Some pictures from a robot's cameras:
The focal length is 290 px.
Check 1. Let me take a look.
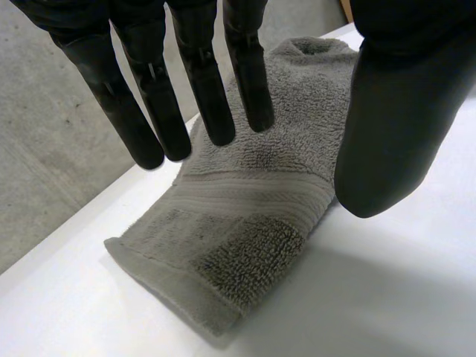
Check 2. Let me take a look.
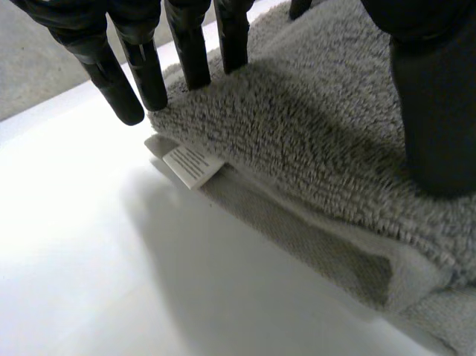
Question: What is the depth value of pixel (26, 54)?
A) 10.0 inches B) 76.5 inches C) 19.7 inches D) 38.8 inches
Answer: C)

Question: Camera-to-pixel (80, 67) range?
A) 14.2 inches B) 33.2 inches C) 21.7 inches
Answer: C)

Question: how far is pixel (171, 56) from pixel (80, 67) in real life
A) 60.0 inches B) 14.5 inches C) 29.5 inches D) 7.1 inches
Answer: D)

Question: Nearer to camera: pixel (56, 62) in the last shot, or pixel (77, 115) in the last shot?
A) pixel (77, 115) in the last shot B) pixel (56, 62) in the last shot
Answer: A)

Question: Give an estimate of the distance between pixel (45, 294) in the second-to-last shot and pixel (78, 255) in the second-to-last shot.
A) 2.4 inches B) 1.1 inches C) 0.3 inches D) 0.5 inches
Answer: A)

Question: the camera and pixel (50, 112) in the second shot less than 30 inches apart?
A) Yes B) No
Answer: A)

